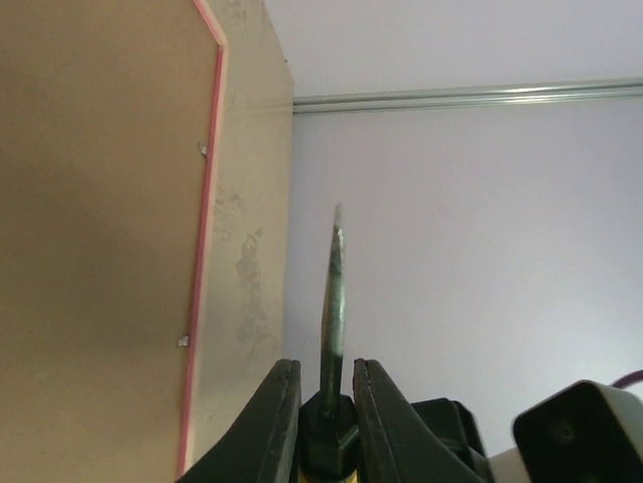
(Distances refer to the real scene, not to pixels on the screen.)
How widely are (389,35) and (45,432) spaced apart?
2.280 ft

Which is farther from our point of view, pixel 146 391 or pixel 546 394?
pixel 546 394

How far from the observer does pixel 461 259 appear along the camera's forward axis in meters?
0.758

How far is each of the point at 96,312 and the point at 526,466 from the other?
0.234 meters

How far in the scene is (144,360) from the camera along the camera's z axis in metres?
0.283

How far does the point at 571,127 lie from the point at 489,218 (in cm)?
25.1

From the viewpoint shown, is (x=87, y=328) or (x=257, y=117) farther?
(x=257, y=117)

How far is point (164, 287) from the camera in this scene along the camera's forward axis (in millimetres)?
309

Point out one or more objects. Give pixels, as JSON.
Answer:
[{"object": "steel shaft", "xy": [333, 293]}]

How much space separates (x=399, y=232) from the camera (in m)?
0.783

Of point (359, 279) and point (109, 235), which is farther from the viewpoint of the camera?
point (359, 279)

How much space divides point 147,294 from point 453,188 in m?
0.652

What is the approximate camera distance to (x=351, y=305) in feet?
2.510

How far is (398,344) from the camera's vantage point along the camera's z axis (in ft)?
2.432

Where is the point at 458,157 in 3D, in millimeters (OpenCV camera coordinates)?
(277, -174, 799)

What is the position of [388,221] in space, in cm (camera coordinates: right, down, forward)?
(13.1, -4.2, 79.0)

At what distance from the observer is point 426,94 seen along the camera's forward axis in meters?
0.814

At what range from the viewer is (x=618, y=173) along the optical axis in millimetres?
747
